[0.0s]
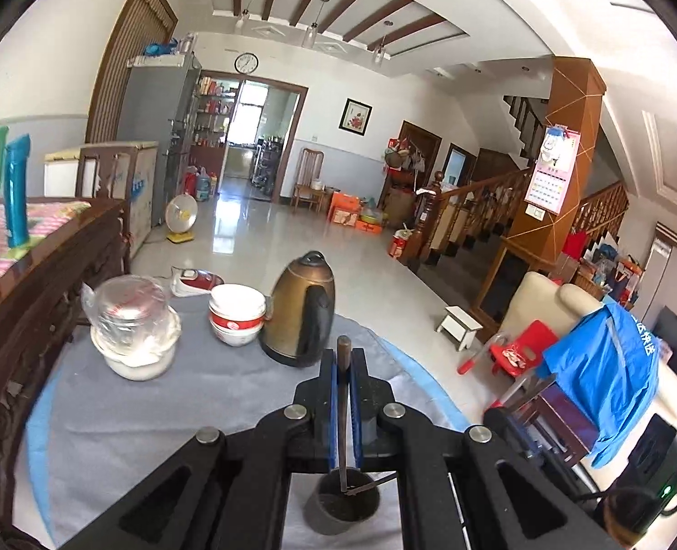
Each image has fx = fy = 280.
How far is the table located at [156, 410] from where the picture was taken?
36 centimetres

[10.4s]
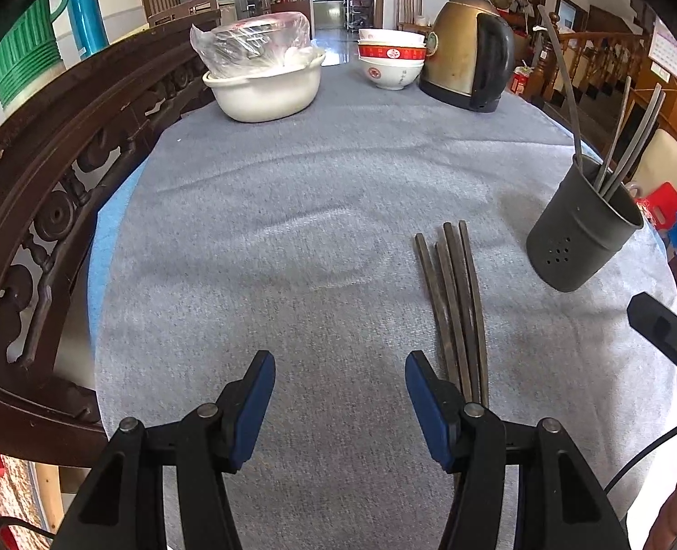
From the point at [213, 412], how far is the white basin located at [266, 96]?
36 centimetres

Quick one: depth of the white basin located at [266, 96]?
30 centimetres

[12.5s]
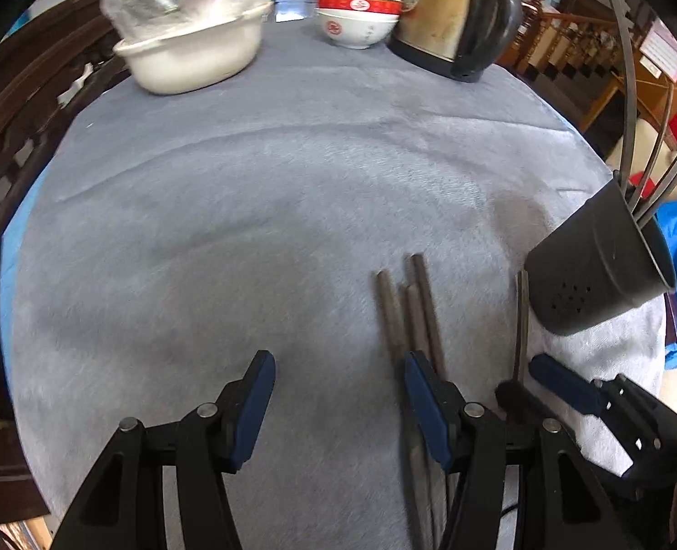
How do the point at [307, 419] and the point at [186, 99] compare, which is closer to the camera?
the point at [307, 419]

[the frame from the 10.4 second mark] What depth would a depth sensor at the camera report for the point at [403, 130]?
32 centimetres

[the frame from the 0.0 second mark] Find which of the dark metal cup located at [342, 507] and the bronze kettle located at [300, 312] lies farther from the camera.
the bronze kettle

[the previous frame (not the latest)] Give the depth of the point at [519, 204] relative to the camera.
25 centimetres

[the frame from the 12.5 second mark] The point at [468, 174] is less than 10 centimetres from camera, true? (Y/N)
N

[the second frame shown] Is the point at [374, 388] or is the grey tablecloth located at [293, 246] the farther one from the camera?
the grey tablecloth located at [293, 246]

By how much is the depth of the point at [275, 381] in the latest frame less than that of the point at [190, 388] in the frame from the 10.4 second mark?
3 centimetres

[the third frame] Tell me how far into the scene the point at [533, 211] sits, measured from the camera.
20 centimetres

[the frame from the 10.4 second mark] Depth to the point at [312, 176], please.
27 centimetres

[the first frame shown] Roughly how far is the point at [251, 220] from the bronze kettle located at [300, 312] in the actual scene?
317 centimetres

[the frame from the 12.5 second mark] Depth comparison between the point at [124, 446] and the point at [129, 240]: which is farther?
the point at [129, 240]

